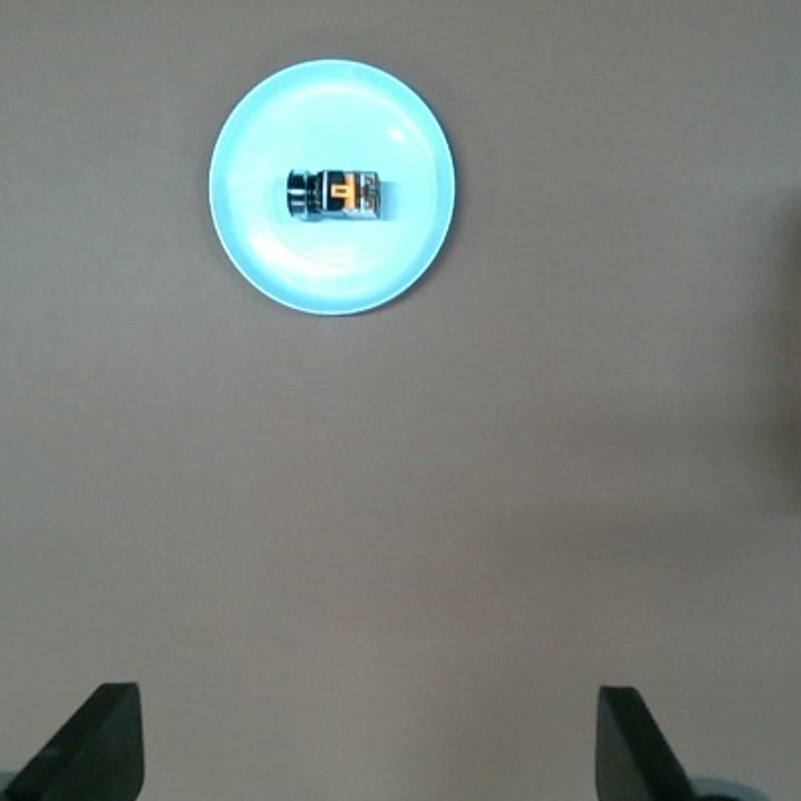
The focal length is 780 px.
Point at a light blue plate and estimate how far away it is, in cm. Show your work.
Pixel: (325, 114)
Edge pixels: (331, 60), (331, 313)
Size in the image = 313 - 60 = 253 px
Real size ≈ 18.6 cm
Distance from the camera = focal length * real size / size in the image = 780 * 18.6 / 253 = 57.3 cm
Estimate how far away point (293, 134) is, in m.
0.584
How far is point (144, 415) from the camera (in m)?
0.627
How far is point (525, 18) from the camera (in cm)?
57.3
